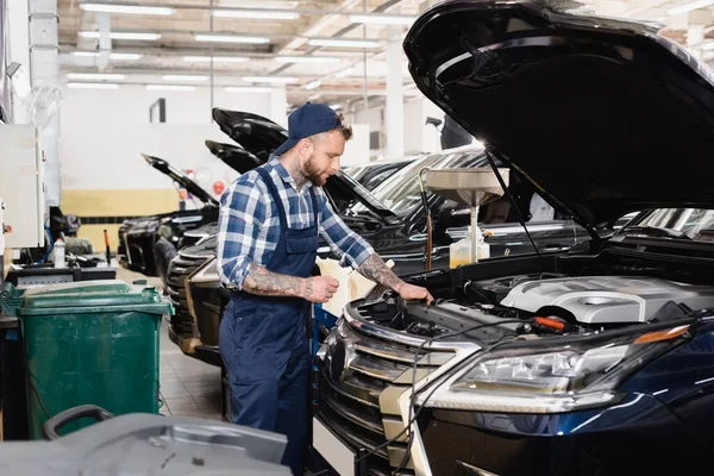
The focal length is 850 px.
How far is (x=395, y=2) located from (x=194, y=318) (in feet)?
29.9

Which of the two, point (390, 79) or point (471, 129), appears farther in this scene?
point (390, 79)

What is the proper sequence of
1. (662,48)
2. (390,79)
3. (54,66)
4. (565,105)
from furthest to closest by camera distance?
(390,79)
(54,66)
(565,105)
(662,48)

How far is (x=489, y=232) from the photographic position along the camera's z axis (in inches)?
209

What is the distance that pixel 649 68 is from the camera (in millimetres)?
2297

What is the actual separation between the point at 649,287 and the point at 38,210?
3227 mm

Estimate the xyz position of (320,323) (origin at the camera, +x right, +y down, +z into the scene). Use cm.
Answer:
(-18, 43, 428)

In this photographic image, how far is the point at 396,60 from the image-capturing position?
16297 millimetres

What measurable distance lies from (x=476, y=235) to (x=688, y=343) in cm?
205

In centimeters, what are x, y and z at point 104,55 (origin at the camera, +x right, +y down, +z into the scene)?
(-438, -316, 1473)

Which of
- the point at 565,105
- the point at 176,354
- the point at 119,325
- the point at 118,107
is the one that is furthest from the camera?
the point at 118,107

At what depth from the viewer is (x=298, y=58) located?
17969mm

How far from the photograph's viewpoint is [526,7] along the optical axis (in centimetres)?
233

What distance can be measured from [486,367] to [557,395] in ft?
0.73

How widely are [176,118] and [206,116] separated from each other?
714mm

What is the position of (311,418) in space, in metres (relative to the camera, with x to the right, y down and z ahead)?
(-0.18, 0.70, 3.30)

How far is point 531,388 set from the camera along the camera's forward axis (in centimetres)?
219

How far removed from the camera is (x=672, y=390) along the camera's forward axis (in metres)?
2.20

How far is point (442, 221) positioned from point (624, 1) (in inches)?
427

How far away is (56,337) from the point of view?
12.3 feet

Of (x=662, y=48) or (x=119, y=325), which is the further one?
(x=119, y=325)

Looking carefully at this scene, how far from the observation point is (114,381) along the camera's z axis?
3.82 m

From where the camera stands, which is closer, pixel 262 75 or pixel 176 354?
pixel 176 354
